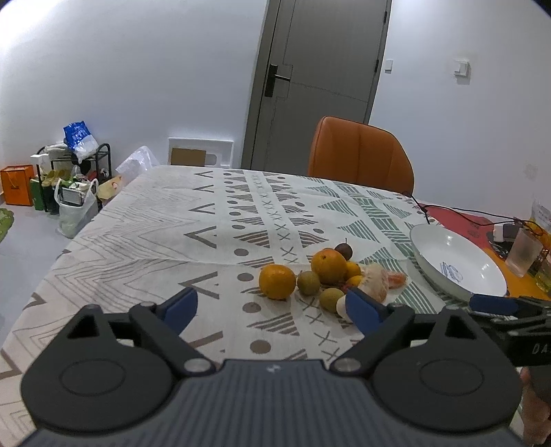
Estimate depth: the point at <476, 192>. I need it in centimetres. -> 84.2 cm
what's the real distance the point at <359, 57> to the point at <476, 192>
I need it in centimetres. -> 127.6 cm
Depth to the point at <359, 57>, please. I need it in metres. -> 1.467 m
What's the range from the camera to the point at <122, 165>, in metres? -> 1.417 m
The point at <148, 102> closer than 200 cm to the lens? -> yes
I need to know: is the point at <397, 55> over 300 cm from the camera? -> no
